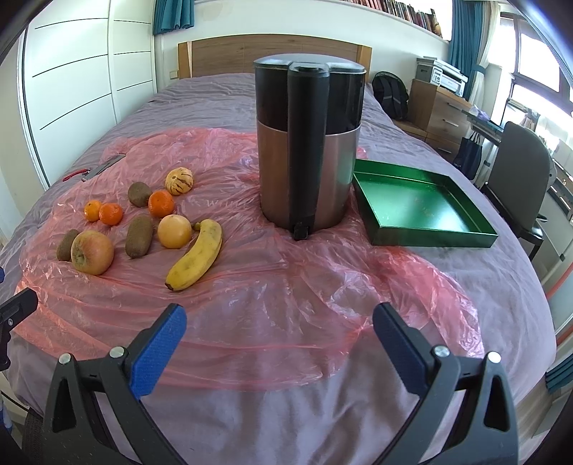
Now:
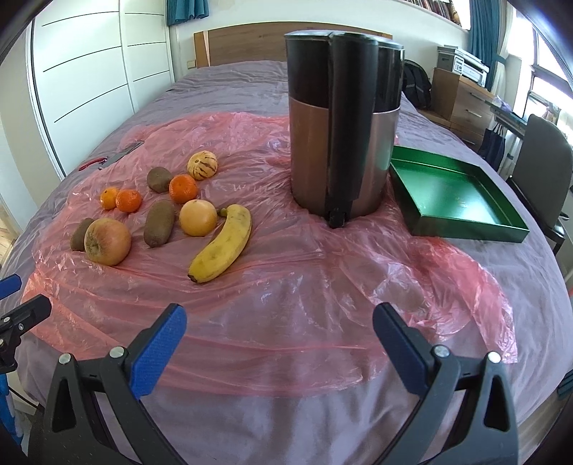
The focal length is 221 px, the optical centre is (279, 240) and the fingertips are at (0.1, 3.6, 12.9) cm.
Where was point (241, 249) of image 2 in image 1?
[212, 261]
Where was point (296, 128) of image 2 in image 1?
[262, 148]
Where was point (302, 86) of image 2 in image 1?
[267, 111]
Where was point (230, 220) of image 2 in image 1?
[202, 234]
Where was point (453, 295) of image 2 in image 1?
[411, 300]
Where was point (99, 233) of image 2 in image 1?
[85, 245]
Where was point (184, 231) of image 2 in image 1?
[162, 243]
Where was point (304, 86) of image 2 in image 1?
[268, 111]
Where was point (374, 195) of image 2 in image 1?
[336, 208]
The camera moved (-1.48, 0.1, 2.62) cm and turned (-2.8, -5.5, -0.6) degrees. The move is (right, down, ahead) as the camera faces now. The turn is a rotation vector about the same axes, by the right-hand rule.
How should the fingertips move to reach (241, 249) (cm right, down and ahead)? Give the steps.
Same point in image 1: (212, 261)
Lens distortion: small
Without the rotation = (212, 261) rotated by (2.8, 5.5, 0.6) degrees = (235, 249)
Disparity in x = 235 - 241 = -6 px, too small to triangulate
Estimated depth ~ 24.2 cm
Right of the camera = (x - centre x) * depth / focal length = (241 - 279) * 24.2 / 221 = -4.2 cm
Down from the camera = (y - centre y) * depth / focal length = (249 - 240) * 24.2 / 221 = 1.0 cm
From the fingertips = (right, down, depth) - fingertips = (-4.2, 1.0, 24.2) - (0.1, 3.6, 12.9) = (-4.3, -2.6, 11.3) cm
If I closed now, would that point be between the fingertips? no
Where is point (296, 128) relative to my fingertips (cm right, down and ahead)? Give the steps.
Same point in image 1: (262, 148)
Lens distortion: too large to triangulate
Estimated depth ~ 23.4 cm
Right of the camera ~ 1.9 cm
Down from the camera ~ -13.1 cm
From the fingertips = (right, down, depth) - fingertips = (1.9, -13.1, 23.4) - (0.1, 3.6, 12.9) = (1.8, -16.7, 10.5) cm
If I closed now, would that point be between the fingertips? no
